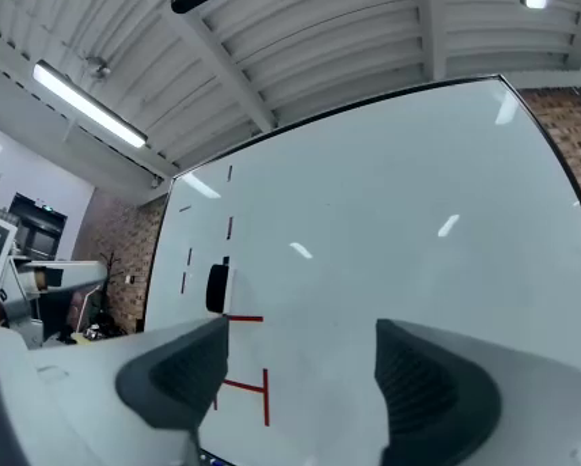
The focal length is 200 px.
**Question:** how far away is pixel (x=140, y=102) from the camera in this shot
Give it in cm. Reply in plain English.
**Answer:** The camera depth at pixel (x=140, y=102) is 154.8 cm.

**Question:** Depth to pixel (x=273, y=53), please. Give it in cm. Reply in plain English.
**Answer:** Measured from the camera, pixel (x=273, y=53) is 126.6 cm away.

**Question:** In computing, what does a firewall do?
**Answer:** It monitors network traffic and blocks connections that its security rules don't allow.

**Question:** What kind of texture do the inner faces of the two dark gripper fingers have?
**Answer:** Ridged, with parallel grooves

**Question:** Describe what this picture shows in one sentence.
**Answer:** A gripper with two dark, ridged fingers faces a large glossy white surface with dark and red strips on it, in a room with brick walls and a white ribbed ceiling.

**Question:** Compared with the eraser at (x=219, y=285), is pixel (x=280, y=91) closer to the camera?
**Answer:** no

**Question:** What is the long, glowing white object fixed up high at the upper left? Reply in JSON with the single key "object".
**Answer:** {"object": "ceiling light"}

